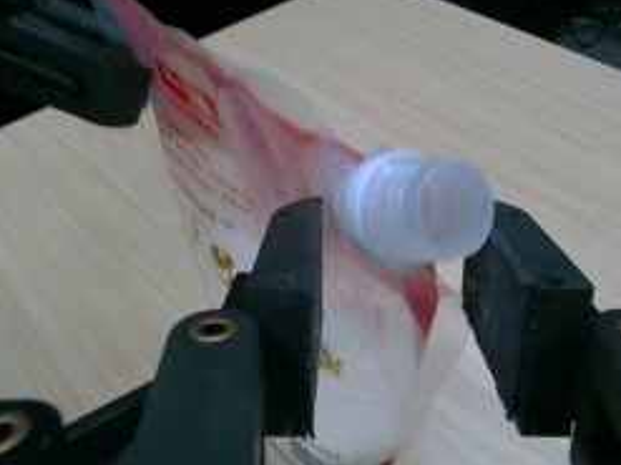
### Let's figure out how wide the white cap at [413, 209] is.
0.6 inches

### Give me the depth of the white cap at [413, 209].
2.9 inches

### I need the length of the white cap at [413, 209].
0.9 inches

